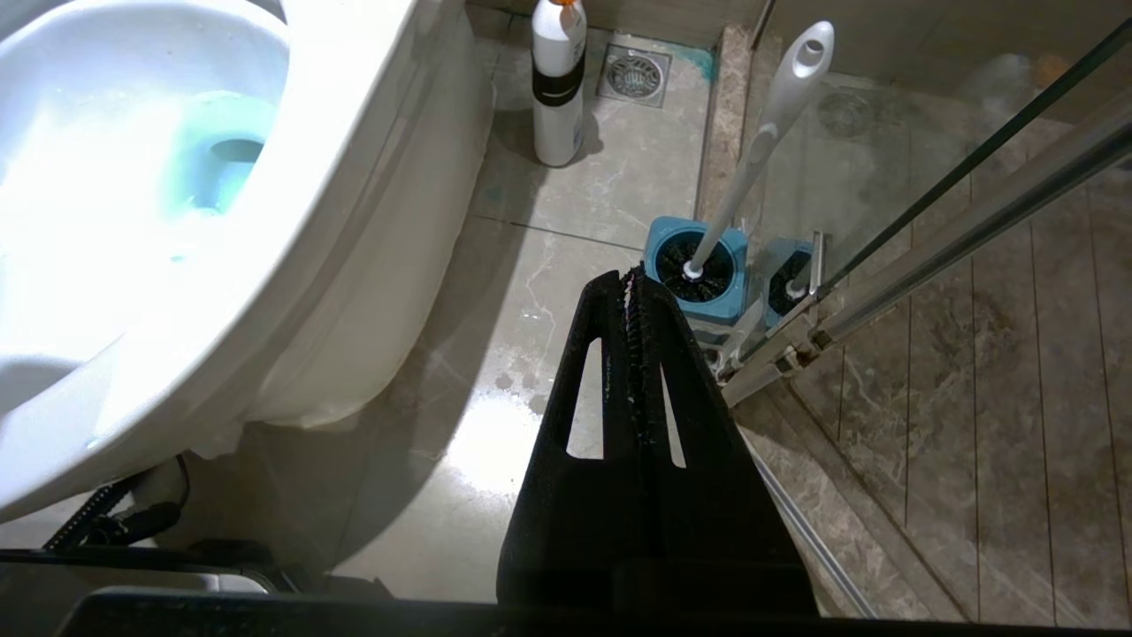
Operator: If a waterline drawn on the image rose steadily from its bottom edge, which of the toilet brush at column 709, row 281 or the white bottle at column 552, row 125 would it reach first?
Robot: the toilet brush
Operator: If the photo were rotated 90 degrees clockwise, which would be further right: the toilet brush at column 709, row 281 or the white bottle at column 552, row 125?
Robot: the white bottle
